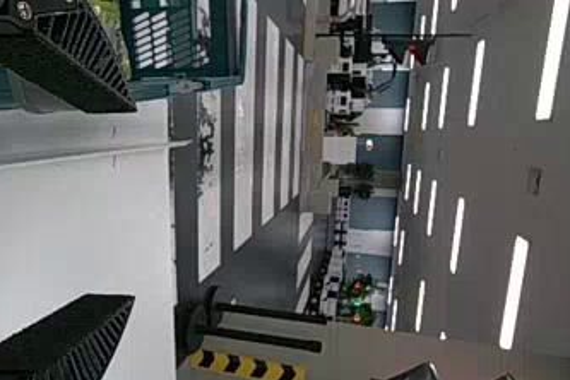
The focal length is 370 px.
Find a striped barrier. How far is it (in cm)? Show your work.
Pixel: (243, 367)
Opposite edges: (192, 357), (303, 378)
Size in the image = sqrt((303 - 192)^2 + (378 - 357)^2) = 113 px
Physical size: about 77.9 cm
Distance from the camera = focal length * physical size / size in the image = 370 * 77.9 / 113 = 255.1 cm
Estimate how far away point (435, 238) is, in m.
7.654
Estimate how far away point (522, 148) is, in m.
3.856
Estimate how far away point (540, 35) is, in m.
3.694
